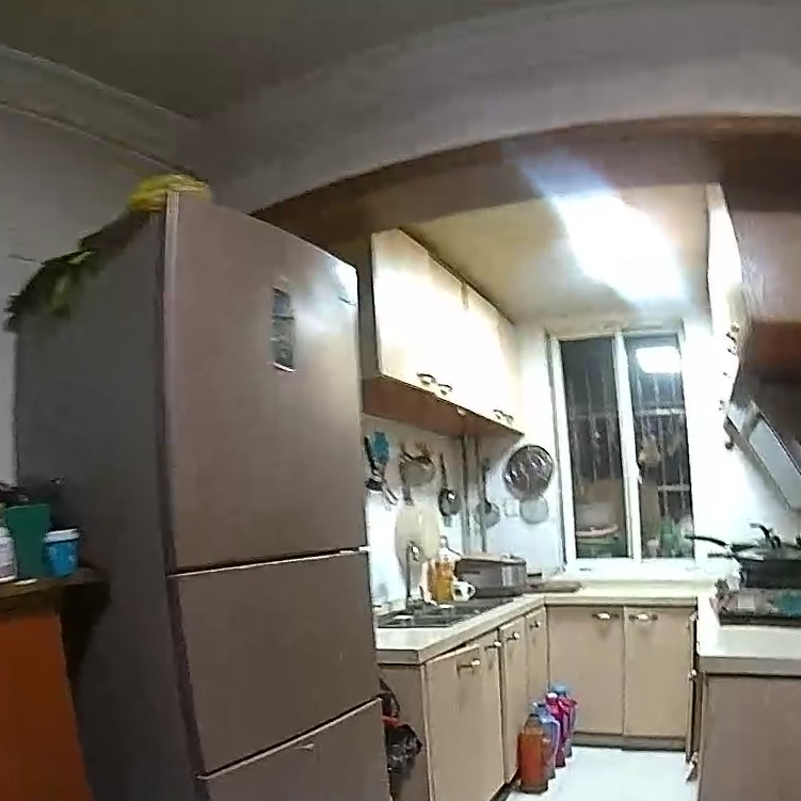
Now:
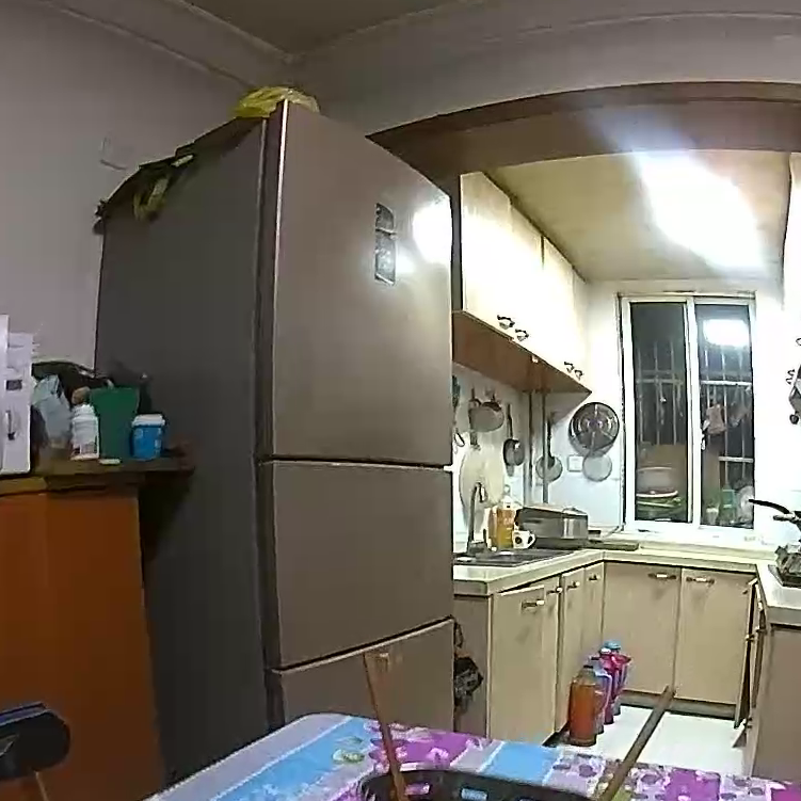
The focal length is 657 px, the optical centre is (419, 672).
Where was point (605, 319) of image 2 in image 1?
[534, 359]
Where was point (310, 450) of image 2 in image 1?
[216, 558]
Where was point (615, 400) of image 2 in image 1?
[549, 440]
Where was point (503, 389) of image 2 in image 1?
[436, 439]
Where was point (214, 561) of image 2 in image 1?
[136, 670]
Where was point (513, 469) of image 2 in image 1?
[450, 520]
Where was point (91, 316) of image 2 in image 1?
[7, 418]
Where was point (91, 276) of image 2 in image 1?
[5, 376]
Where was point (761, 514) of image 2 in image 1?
[699, 547]
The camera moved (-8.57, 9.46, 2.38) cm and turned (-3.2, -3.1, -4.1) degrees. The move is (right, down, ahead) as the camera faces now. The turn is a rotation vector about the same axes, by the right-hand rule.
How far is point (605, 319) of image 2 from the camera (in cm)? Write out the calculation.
In image 1: (534, 359)
Lens distortion: too large to triangulate
Depth ≈ 316.2 cm
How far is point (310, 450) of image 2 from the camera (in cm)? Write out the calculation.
In image 1: (216, 558)
Lens distortion: too large to triangulate
Depth ≈ 103.4 cm
